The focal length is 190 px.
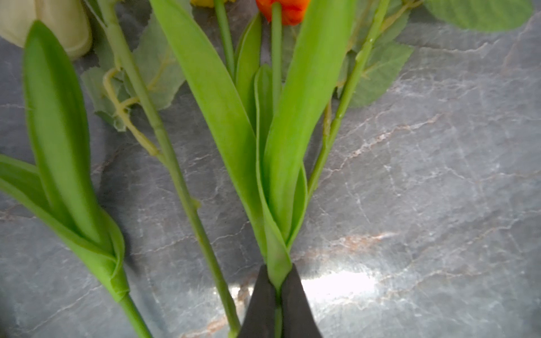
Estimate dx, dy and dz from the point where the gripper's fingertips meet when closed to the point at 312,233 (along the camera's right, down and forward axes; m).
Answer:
(0.023, -0.013, 0.017)

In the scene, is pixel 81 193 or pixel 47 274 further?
pixel 47 274

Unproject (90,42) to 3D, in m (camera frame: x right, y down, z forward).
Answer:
(-0.096, -0.061, 0.099)

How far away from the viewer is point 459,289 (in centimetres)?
11.5

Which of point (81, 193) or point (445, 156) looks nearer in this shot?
point (81, 193)

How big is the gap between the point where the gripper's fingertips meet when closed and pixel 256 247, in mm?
20

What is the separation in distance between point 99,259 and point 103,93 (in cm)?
8.0

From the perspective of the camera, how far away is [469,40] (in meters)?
0.11

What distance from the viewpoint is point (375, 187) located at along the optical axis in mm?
112

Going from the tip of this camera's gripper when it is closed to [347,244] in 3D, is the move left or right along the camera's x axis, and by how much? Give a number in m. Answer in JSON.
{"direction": "right", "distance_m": 0.044}

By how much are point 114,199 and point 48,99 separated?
0.05 metres

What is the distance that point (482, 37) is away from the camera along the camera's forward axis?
4.35 inches

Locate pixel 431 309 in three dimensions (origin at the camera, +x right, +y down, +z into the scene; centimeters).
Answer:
(9.7, 8.2, 11.5)

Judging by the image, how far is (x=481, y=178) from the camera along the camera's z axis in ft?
0.37

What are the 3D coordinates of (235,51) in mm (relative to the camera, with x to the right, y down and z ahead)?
(-20, -59, 103)

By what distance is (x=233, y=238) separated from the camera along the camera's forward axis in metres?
0.11

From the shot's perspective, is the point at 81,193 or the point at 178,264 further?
the point at 178,264

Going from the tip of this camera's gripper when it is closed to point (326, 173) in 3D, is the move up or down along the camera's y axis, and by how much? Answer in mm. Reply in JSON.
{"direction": "up", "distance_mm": 47}

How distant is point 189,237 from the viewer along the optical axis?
110mm

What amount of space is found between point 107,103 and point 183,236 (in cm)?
7.8

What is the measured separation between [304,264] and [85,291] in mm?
129

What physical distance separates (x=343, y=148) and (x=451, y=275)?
0.322ft

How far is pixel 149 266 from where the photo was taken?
110 millimetres

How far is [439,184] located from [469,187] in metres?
0.02

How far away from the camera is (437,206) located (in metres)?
0.11
